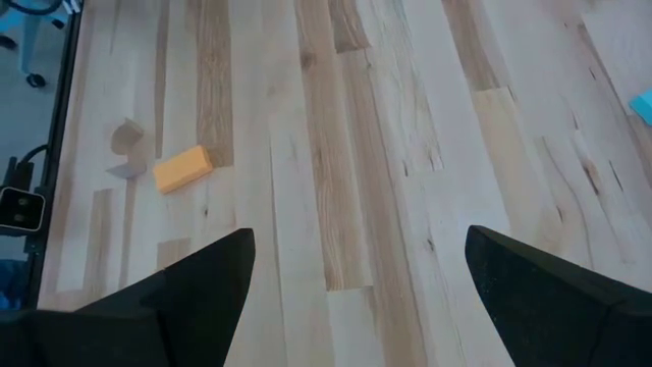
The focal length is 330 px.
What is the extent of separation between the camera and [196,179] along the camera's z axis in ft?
1.209

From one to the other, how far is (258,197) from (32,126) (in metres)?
0.340

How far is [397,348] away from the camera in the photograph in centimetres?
28.4

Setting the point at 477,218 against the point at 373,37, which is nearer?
the point at 477,218

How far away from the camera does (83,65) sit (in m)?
0.454

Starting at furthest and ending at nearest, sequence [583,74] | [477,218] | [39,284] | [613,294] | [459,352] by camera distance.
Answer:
[39,284]
[583,74]
[477,218]
[459,352]
[613,294]

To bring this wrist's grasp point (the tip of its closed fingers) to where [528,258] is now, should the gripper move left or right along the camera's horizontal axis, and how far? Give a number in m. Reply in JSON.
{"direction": "right", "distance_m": 0.037}

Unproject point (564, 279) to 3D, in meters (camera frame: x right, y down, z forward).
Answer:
(0.049, 0.019, 0.068)

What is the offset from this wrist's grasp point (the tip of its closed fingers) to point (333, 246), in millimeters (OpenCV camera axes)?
(-7, 40, 211)

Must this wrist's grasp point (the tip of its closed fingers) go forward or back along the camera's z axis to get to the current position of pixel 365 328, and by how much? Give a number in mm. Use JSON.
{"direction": "forward", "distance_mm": 184}

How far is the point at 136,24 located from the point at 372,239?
445 millimetres

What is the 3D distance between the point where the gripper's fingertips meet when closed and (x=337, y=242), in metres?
0.215

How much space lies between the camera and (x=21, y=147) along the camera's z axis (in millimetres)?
422

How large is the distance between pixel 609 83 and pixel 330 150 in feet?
0.933

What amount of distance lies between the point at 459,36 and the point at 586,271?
1.185ft

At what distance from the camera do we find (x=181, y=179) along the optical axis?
1.177 ft

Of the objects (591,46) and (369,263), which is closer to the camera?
(369,263)

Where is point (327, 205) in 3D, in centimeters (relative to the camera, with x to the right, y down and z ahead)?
(-0.2, 1.9, 33.4)

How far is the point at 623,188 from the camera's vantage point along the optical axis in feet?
0.957

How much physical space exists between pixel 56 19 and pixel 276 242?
0.502 metres

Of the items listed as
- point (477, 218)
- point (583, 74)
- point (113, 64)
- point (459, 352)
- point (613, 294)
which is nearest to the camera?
point (613, 294)

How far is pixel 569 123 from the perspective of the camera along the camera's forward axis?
0.317 m

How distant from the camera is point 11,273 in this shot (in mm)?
368

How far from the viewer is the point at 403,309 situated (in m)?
0.293

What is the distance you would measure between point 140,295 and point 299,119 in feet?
1.055

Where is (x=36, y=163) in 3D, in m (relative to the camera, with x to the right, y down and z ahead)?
(-0.359, -0.028, 0.399)

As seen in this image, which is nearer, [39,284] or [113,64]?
[39,284]
